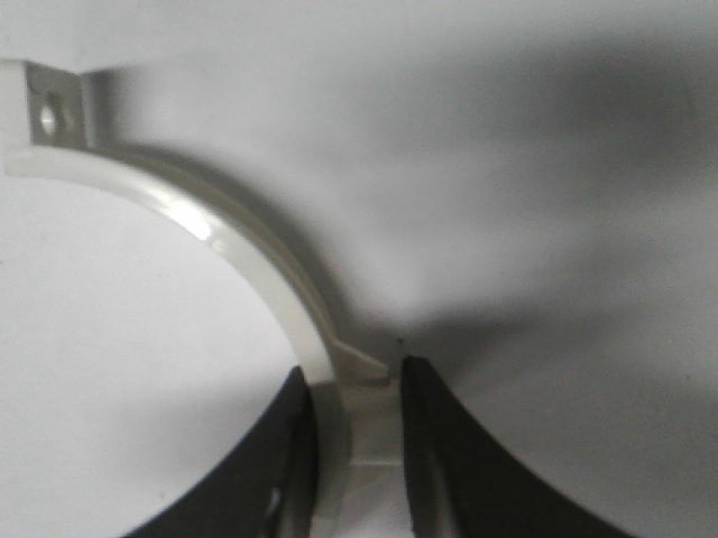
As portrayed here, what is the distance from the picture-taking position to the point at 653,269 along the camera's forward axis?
0.411ft

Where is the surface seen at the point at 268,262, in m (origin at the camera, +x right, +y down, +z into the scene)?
(-0.017, 0.001, 0.108)

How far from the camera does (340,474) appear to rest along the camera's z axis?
10.7cm

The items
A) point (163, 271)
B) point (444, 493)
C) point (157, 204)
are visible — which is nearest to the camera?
point (444, 493)

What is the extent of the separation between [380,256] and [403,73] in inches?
1.60

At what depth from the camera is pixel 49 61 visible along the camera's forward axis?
0.12m

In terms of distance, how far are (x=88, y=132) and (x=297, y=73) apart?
49 mm

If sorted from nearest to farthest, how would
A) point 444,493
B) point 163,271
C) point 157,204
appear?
point 444,493, point 157,204, point 163,271

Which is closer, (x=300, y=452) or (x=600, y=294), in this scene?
(x=300, y=452)

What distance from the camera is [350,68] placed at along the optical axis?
0.12 metres

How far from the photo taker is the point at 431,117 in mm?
123

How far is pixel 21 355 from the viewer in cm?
13.4

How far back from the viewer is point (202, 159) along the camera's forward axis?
125 mm

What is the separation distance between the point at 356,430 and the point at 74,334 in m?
0.07

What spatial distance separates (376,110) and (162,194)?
0.05 metres

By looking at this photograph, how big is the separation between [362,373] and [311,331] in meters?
0.02

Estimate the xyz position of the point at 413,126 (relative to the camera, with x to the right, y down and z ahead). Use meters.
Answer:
(0.013, -0.029, 0.123)

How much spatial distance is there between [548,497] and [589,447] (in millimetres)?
74

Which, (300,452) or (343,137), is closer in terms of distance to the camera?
(300,452)

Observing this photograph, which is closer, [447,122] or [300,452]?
[300,452]

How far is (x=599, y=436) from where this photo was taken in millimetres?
131

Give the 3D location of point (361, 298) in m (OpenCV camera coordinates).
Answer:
(0.001, 0.010, 0.128)

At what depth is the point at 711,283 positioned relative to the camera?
0.12 metres
